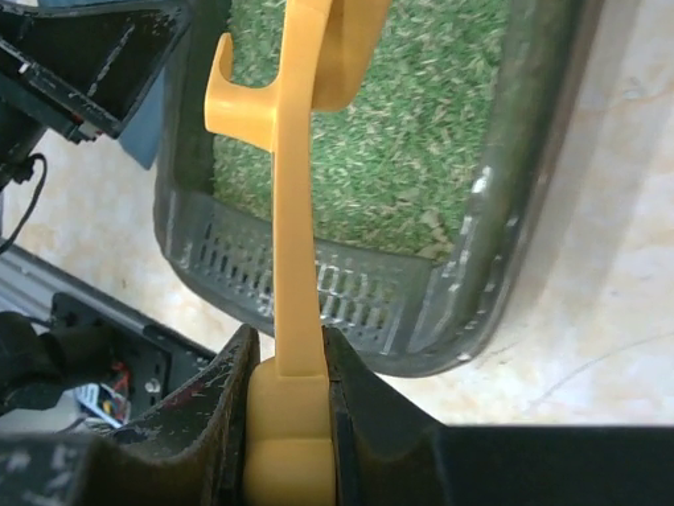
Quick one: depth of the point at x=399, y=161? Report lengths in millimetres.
321
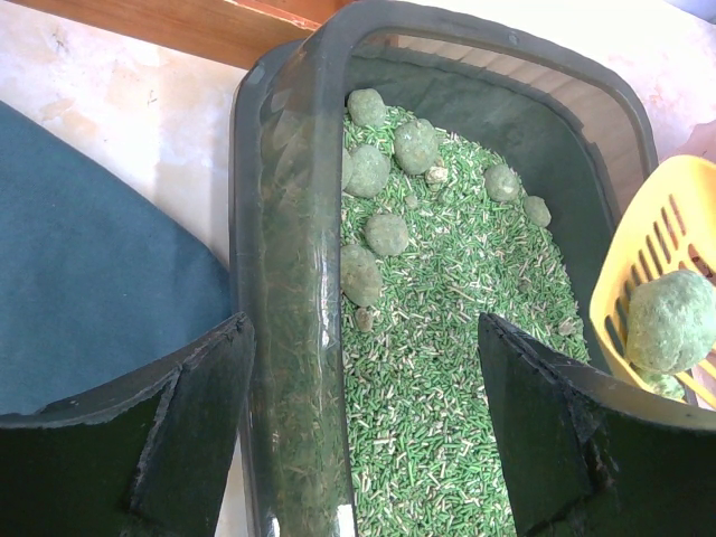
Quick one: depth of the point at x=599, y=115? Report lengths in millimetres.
270
